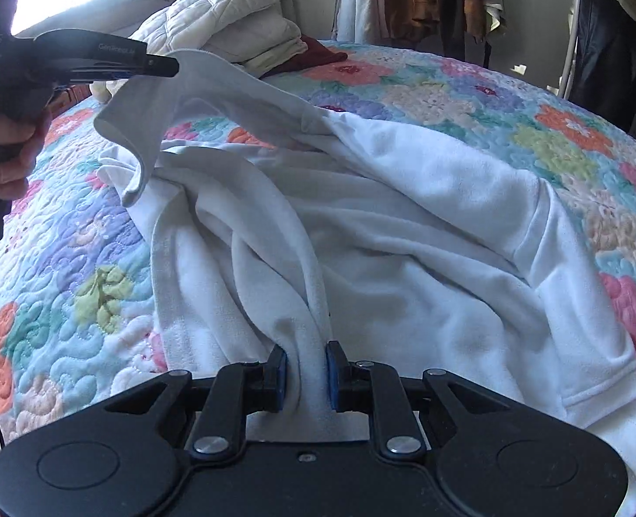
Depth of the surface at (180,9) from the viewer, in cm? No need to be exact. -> roughly 41 cm
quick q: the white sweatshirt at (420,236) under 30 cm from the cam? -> yes
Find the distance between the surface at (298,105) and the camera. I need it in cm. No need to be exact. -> roughly 25 cm
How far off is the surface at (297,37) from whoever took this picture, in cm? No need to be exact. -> roughly 51 cm
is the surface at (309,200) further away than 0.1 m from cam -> yes
